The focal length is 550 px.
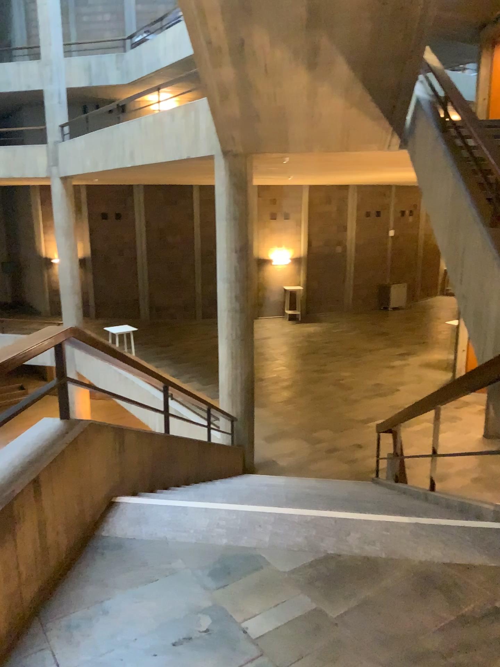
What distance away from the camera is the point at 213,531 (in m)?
2.57

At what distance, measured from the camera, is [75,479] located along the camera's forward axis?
2422 mm

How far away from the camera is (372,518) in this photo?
2.69m

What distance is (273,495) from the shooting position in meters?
3.70

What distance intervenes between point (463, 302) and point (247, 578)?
9.77ft

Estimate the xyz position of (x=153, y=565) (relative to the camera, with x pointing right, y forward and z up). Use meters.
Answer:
(-0.40, 2.33, -1.01)

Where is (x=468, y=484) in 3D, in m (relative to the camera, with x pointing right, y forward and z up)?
(1.32, 3.33, -0.95)

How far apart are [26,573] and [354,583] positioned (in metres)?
1.26

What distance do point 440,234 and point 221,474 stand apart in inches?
105

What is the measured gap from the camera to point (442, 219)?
4309 millimetres

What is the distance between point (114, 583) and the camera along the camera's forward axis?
221 cm

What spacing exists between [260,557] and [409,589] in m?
0.62

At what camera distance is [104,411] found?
3.19 meters

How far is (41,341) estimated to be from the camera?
7.82 feet

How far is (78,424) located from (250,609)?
1.11 metres

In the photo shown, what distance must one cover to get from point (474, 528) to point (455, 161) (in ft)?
9.81

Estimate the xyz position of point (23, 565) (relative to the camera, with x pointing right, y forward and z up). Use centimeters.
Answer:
(-80, 197, -85)

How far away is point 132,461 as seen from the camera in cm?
318
